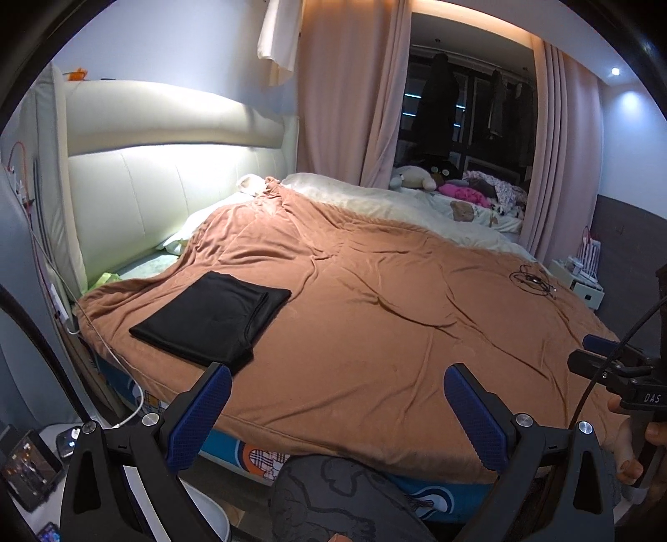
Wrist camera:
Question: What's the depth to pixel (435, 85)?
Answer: 150.5 cm

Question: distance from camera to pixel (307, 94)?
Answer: 140.5 cm

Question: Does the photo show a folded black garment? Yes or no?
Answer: yes

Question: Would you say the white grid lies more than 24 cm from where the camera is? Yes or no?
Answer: I don't see a white grid.

